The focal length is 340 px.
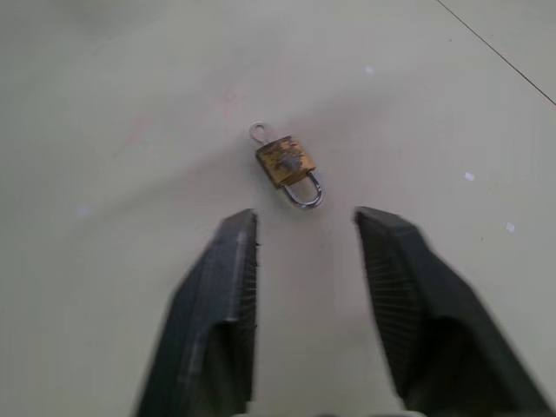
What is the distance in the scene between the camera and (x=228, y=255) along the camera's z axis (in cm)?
7.2

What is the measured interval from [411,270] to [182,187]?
0.402 ft

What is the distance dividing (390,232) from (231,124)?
128mm

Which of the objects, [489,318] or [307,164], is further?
[307,164]

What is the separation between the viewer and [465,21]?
9.37 inches

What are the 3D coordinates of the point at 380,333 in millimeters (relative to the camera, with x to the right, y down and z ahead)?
(25, 29, 80)

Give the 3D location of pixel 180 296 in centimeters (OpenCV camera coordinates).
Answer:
(-1.8, 1.7, 6.6)

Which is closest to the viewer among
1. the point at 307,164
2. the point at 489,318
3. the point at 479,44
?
the point at 489,318

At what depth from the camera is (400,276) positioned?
68mm

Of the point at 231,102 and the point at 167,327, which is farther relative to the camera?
the point at 231,102

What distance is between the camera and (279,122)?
187 millimetres

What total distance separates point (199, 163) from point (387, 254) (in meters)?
0.12

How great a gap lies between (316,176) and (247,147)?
0.128ft

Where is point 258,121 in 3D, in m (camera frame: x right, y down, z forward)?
(-0.008, -0.047, 0.186)

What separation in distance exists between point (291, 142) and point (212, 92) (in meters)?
0.06

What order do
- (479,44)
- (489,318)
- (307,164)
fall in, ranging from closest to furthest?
(489,318) → (307,164) → (479,44)

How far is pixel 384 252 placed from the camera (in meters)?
0.08

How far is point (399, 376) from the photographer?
71 mm

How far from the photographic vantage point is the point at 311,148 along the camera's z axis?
18.0cm

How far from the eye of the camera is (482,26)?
237 mm

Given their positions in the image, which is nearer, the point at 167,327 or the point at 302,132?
the point at 167,327

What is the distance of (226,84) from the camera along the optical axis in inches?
7.69
